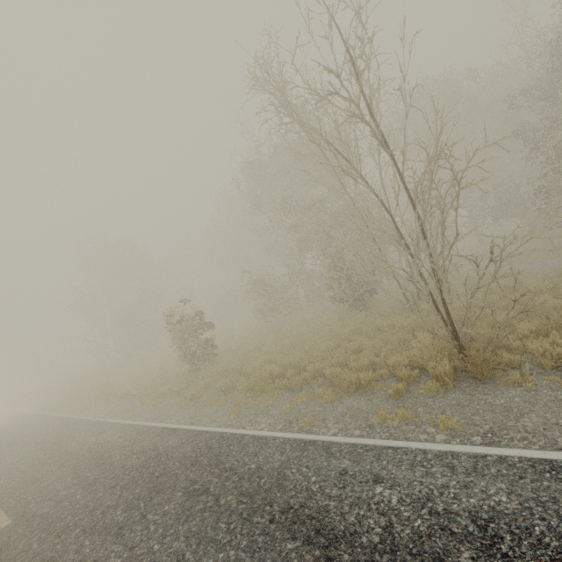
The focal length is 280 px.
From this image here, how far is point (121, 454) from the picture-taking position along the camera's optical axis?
7504 mm

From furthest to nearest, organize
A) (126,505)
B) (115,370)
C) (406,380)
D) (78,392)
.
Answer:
(115,370), (78,392), (406,380), (126,505)

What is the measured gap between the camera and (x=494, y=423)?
460 cm

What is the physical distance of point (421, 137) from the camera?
2372 cm

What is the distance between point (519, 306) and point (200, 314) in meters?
12.3

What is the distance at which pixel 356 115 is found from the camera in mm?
6441

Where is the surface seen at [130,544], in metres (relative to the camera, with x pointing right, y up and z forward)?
(-2.26, -3.95, 4.21)

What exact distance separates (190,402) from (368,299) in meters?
10.1

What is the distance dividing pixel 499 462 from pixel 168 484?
18.3 ft

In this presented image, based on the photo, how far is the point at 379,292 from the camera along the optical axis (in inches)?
765

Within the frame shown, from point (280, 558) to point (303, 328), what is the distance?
11.8 m

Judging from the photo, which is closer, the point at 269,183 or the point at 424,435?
the point at 424,435

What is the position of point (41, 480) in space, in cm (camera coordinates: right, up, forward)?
(-631, -527, 741)

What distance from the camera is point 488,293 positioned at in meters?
11.1

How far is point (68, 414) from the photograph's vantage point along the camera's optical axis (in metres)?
15.0

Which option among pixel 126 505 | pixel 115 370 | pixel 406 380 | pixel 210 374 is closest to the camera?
pixel 126 505

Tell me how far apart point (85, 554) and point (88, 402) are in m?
15.0

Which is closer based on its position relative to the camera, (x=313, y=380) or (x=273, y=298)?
(x=313, y=380)

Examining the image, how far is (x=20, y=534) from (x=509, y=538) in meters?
8.00

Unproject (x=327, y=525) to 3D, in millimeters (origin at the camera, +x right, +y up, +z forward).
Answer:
(576, -3053, 3508)

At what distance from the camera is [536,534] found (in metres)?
2.72

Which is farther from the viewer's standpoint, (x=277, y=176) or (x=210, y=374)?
(x=277, y=176)
